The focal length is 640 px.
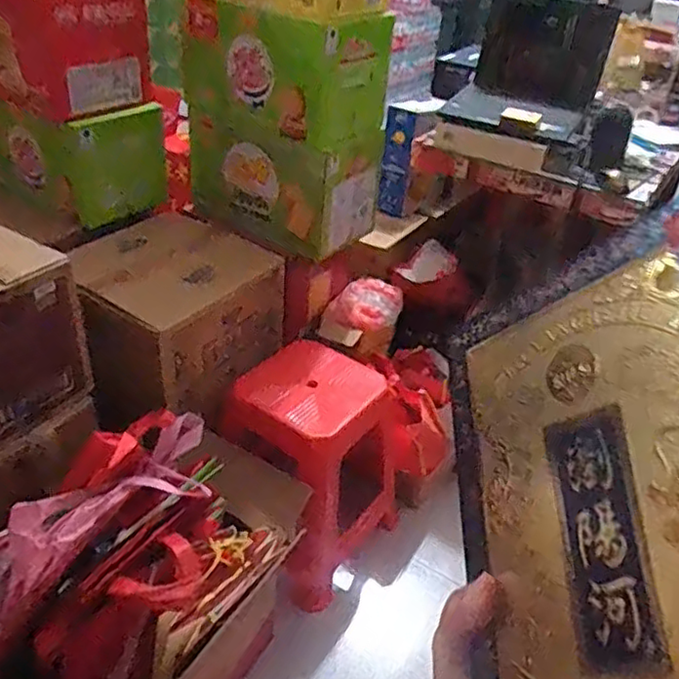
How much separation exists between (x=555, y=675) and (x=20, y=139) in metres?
1.66

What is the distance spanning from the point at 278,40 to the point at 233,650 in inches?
47.57

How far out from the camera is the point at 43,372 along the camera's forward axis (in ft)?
3.38

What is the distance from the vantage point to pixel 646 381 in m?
0.27

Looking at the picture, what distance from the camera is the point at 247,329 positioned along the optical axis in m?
1.46

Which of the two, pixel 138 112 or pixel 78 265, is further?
pixel 138 112

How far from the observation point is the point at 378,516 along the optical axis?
1.54 m

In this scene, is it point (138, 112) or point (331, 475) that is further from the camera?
point (138, 112)

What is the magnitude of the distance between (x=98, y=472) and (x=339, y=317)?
34.63 inches

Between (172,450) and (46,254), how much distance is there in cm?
42.7

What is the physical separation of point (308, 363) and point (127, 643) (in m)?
0.66

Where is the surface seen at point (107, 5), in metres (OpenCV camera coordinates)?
(-0.506, -0.729, 1.401)

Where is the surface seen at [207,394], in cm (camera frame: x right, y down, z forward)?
(-29.6, 12.3, 143.6)

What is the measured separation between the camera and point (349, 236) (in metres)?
1.63

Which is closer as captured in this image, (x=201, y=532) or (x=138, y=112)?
(x=201, y=532)

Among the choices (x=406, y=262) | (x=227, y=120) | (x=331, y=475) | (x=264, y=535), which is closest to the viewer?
(x=264, y=535)

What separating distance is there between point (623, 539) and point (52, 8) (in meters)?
1.54

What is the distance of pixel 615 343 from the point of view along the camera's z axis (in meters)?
0.29

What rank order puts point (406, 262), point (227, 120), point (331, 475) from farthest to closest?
1. point (406, 262)
2. point (227, 120)
3. point (331, 475)

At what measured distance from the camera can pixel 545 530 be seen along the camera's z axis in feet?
0.99

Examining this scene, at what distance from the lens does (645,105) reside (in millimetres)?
2024

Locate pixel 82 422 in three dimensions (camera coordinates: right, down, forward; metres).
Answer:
(-0.460, 0.149, 1.150)

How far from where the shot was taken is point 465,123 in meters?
1.67
